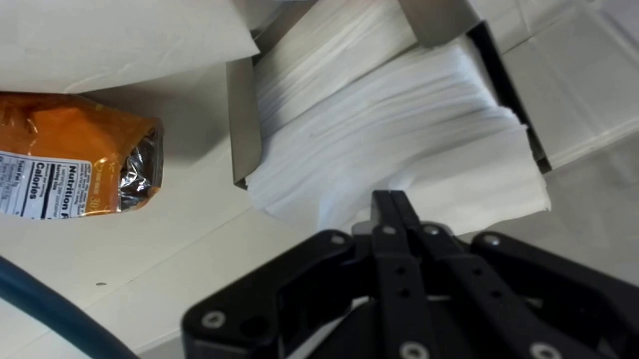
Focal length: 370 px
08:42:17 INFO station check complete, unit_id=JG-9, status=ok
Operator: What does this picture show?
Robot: A black gripper reaches toward a stack of white paper napkins in a metal-edged holder, with an orange snack packet lying nearby on a pale surface.
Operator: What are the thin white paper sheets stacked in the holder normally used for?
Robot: Wiping hands, mouths or spills
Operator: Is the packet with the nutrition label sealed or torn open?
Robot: It looks open at one end, with its silvery lining showing.
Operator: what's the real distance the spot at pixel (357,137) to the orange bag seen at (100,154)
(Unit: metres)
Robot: Somewhere around 0.166 meters.
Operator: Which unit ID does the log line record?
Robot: The recorded unit ID is JG-9.
